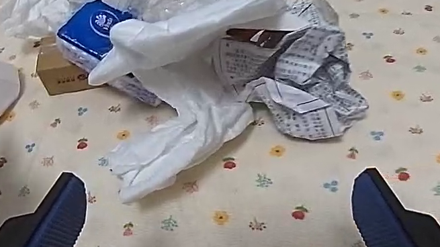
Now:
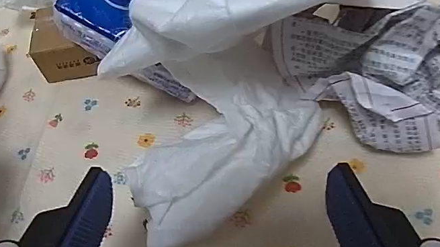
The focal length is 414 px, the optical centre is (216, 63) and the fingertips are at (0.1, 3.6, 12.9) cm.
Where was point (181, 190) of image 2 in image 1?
[144, 161]
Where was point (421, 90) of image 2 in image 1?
[325, 92]
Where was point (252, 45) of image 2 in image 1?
[201, 62]
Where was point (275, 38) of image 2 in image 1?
[216, 57]
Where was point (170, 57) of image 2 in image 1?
[136, 66]
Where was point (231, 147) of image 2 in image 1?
[179, 131]
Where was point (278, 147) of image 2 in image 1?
[212, 128]
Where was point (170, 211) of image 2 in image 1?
[137, 176]
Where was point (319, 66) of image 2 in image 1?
[246, 75]
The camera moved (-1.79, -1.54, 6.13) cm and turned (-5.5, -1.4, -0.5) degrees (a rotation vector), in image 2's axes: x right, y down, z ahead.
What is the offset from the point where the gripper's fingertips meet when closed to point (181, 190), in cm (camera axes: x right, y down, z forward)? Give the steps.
Match in image 1: (144, 161)
Lens distortion: small
Corrected for the turn = (144, 161) rotated by (5.5, 1.4, 0.5) degrees = (155, 119)
Shift in y = 119 - 190 = -71 px
Pixels from centre = 119 - 63 = 56 px
Depth = (focal length · move down - pixels from centre · move ahead) / shift = (414 · (-1.54) - 56 · 6.13) / (-71) = (-637.56 - 343.28) / (-71) = -980.84 / (-71) = 13.8 cm
Right of the camera ≈ -1.2 cm
Down from the camera ≈ 4.4 cm
From the fingertips = (right, down, depth) - fingertips = (-1.2, 4.4, 13.8) - (0.1, 3.6, 12.9) = (-1.3, 0.8, 0.9) cm
Between the fingers? maybe
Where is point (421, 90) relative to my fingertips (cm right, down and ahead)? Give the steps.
Match in image 1: (325, 92)
Lens distortion: too large to triangulate
Depth by eye ≈ 13.8 cm
Right of the camera ≈ 7.5 cm
Down from the camera ≈ 1.0 cm
From the fingertips = (right, down, depth) - fingertips = (7.5, 1.0, 13.8) - (0.1, 3.6, 12.9) = (7.4, -2.6, 0.9) cm
Between the fingers? no
